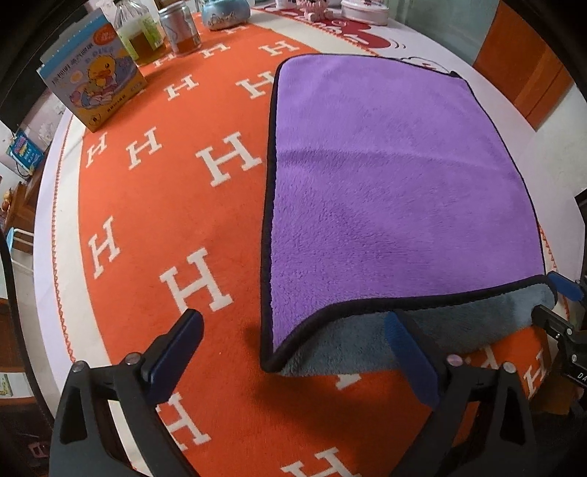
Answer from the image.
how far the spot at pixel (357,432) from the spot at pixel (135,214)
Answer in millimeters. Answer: About 255 mm.
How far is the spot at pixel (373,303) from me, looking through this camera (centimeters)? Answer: About 11.8 cm.
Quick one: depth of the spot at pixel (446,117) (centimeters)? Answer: About 17.3 cm.
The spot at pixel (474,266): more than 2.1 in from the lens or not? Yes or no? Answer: Yes.
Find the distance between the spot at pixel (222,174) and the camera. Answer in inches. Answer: About 6.7 in.
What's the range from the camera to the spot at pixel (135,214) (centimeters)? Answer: About 17.0 cm.
